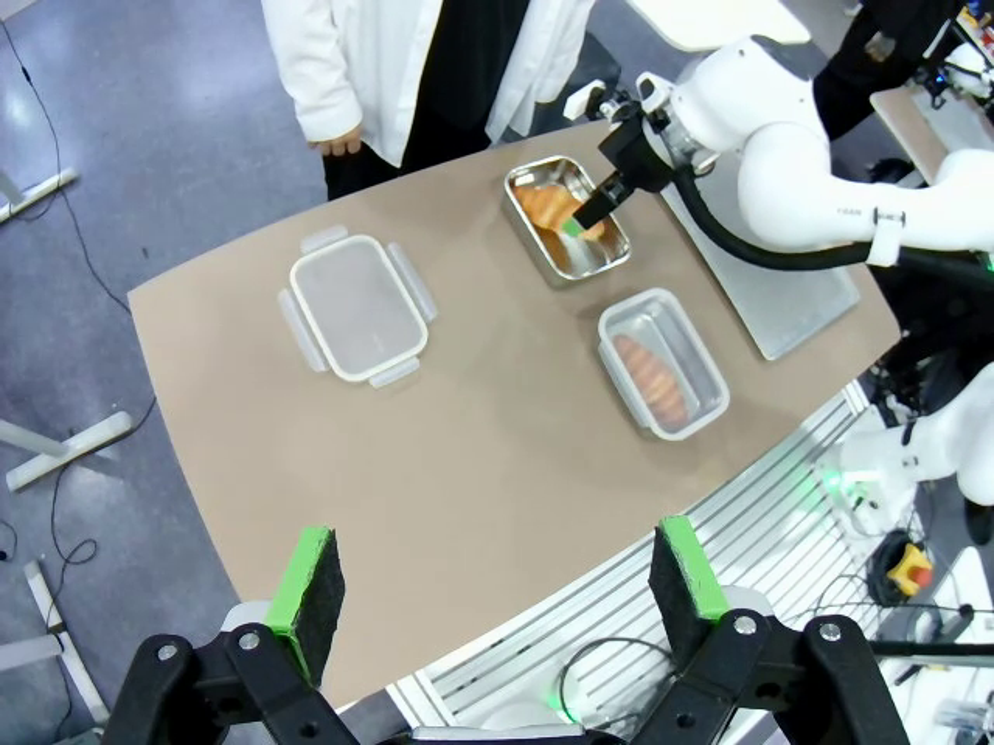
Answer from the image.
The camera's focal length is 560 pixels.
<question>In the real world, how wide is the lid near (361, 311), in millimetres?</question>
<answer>132</answer>
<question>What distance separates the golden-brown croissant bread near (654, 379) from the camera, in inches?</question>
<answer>28.6</answer>
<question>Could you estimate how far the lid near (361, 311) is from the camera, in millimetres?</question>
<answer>699</answer>
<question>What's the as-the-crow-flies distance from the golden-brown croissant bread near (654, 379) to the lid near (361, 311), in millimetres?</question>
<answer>392</answer>
